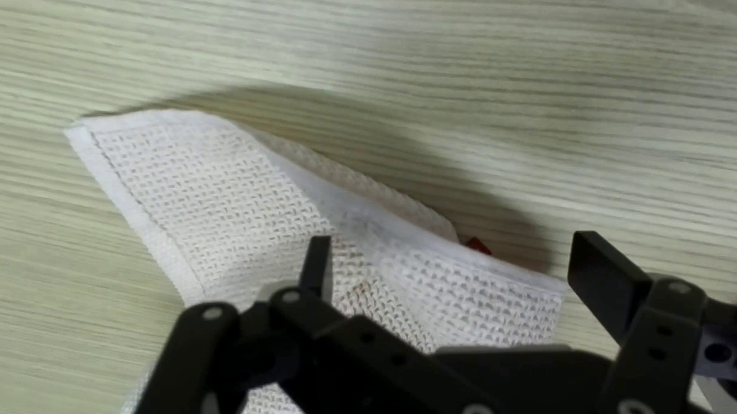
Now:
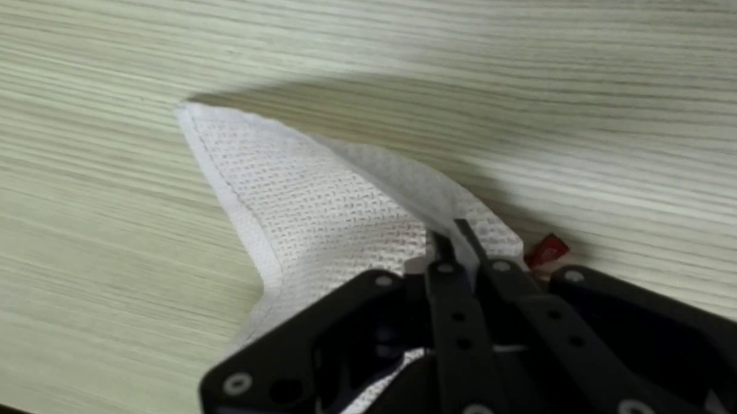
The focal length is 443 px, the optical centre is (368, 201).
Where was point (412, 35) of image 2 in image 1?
[303, 28]
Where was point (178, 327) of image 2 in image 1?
[84, 341]
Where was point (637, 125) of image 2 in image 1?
[533, 122]
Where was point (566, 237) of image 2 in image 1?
[474, 234]
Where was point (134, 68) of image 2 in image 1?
[0, 61]
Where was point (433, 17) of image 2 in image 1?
[323, 9]
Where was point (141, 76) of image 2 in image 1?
[10, 70]
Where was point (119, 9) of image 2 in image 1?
out of view
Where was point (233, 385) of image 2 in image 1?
on the gripper
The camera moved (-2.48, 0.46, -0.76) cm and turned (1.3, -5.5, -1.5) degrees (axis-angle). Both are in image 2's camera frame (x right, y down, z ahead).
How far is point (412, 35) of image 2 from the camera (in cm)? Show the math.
Match in image 1: (303, 28)
Lens distortion: small
Corrected for the turn = (303, 28) rotated by (-1.3, 5.5, 1.5) degrees = (351, 40)
Parallax in x = 351 - 412 = -61 px
Pixels from centre = 351 - 368 = -17 px
Depth = (focal length · move right - pixels from centre · move ahead) / parallax = (443 · (-2.48) - (-17) · (-0.76)) / (-61) = (-1098.64 - 12.92) / (-61) = -1111.56 / (-61) = 18.2 cm
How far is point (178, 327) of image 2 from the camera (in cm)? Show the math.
Match in image 1: (84, 341)
Lens distortion: small
Corrected for the turn = (84, 341) rotated by (-1.3, 5.5, 1.5) degrees = (136, 338)
Parallax in x = 136 - 178 = -42 px
Pixels from centre = 136 - 368 = -232 px
Depth = (focal length · move right - pixels from centre · move ahead) / parallax = (443 · (-2.48) - (-232) · (-0.76)) / (-42) = (-1098.64 - 176.32) / (-42) = -1274.96 / (-42) = 30.4 cm
